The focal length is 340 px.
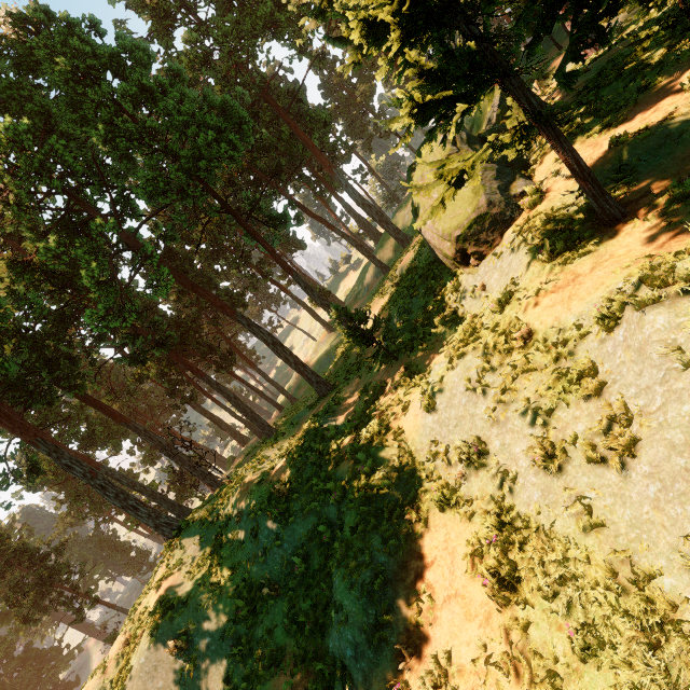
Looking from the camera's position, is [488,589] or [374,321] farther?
[374,321]

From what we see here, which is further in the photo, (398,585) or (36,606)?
(36,606)

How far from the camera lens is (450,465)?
8.26m

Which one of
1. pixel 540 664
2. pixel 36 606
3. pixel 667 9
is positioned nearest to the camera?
pixel 540 664

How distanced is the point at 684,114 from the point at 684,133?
2.31 feet

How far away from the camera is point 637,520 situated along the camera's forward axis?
4.35 meters

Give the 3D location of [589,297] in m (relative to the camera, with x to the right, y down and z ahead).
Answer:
(4.24, -0.83, 5.99)

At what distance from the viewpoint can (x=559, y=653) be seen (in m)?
4.59

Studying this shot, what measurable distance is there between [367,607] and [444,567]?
6.51ft

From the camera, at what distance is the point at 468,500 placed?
7.33m

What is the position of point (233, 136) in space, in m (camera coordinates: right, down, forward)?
(-5.28, -9.86, 16.31)

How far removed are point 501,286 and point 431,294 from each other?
201 inches

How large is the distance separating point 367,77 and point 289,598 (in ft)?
247

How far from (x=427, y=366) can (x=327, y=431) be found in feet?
15.5

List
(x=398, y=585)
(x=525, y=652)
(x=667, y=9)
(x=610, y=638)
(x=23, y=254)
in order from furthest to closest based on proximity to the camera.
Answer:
(x=23, y=254) → (x=667, y=9) → (x=398, y=585) → (x=525, y=652) → (x=610, y=638)

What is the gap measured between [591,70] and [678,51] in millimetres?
4098

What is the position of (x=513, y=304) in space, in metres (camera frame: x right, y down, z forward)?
(3.85, -0.92, 7.87)

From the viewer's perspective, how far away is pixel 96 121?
55.1 feet

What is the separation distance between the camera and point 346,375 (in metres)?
21.0

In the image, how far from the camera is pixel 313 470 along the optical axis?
1311 centimetres

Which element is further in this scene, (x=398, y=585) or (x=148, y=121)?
(x=148, y=121)

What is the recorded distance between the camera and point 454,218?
10953 mm

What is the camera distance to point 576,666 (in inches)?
171
